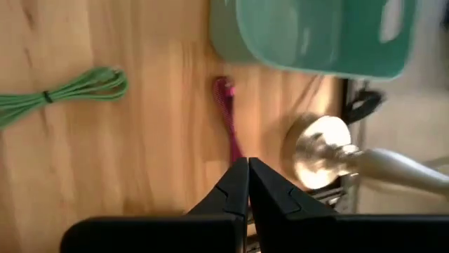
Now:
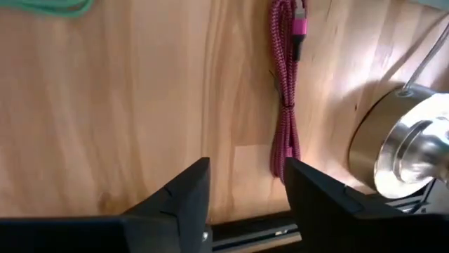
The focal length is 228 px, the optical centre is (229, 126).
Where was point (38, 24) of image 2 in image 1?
[98, 106]
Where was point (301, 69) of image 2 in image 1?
[237, 113]
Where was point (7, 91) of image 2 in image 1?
[80, 140]
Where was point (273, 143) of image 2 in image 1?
[229, 159]
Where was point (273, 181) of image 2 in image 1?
hidden
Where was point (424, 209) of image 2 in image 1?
[346, 198]
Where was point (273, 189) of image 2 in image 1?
hidden
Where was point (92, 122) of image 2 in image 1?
[121, 154]
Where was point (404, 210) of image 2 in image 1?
[332, 199]
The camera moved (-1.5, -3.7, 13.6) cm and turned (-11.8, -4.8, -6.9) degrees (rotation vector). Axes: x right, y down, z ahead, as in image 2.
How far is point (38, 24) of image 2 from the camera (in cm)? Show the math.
In image 1: (98, 106)
Lens distortion: small
Without the rotation = (98, 106) rotated by (11.8, 4.8, 6.9) degrees = (123, 44)
Disparity in x = 123 − 38 = 85 px
Pixels from centre = 123 − 229 = -106 px
Depth = (focal length × move right − pixels from centre × move ahead) / disparity = (228 × (-1.5) − (-106) × 13.6) / 85 = (-342 − (-1441.6)) / 85 = 1099.6 / 85 = 12.9 cm
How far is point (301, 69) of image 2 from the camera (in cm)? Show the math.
In image 1: (237, 113)
Lens distortion: small
Without the rotation = (237, 113) rotated by (11.8, 4.8, 6.9) degrees = (261, 67)
Disparity in x = 261 − 301 = -40 px
Pixels from centre = 261 − 229 = 32 px
Depth = (focal length × move right − pixels from centre × move ahead) / disparity = (228 × (-1.5) − 32 × 13.6) / (-40) = (-342 − 435.2) / (-40) = -777.2 / (-40) = 19.4 cm
